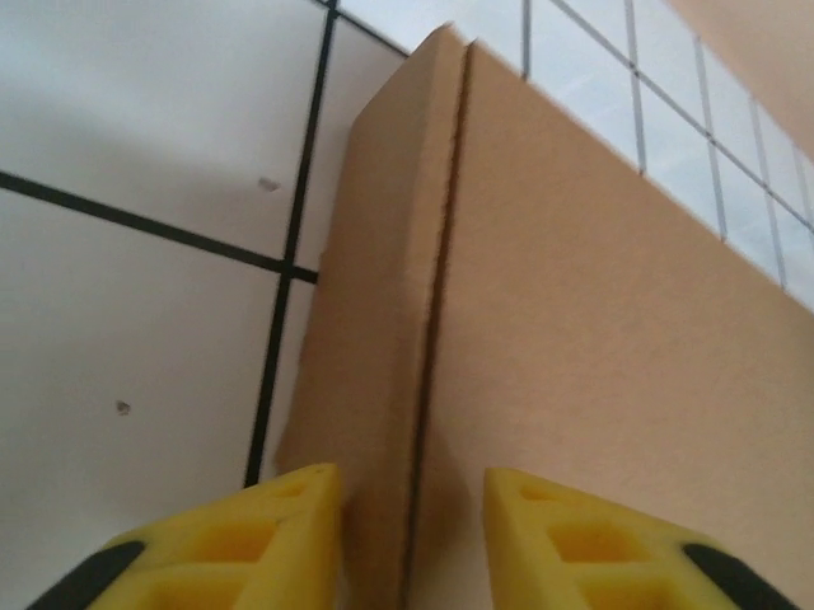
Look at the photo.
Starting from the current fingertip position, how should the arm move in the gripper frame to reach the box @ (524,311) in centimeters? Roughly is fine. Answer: right 3, up 2, forward 4
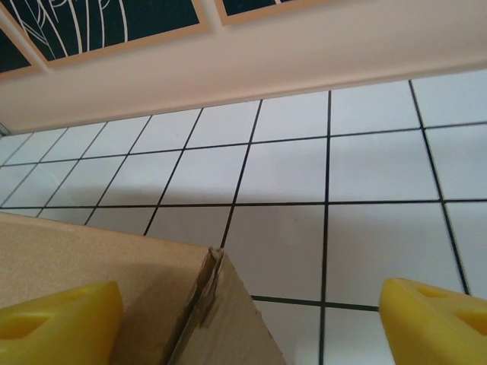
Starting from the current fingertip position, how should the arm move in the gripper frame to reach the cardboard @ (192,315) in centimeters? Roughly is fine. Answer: left 2, down 1, back 0
